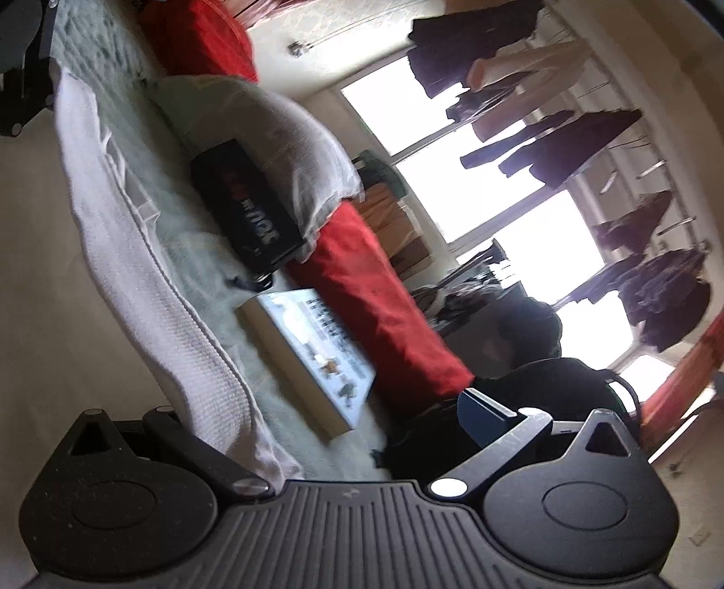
> Estimate how far from the lens point [245, 73] is.
A: 177.1 cm
B: 84.7 cm
C: 40.5 cm
B: 84.7 cm
> Along the viewing direction, how far away is point [154, 287]?
A: 10.5 cm
B: 4.2 cm
C: 6.6 cm
D: 2.7 cm
A: 10.5 cm
> Guess how far point [538, 454] is from the lens.
A: 11.7 cm
B: 7.6 cm
B: 7.6 cm
> 100 cm — is point [453, 210] closer than that to the camera?
A: No
B: Yes
A: No
> From the camera, how far is point [561, 240]?
A: 221.1 cm
B: 318.2 cm
A: 221.1 cm
> between point [424, 52] and point [103, 401] which is further from camera
A: point [424, 52]
B: point [103, 401]
A: point [424, 52]
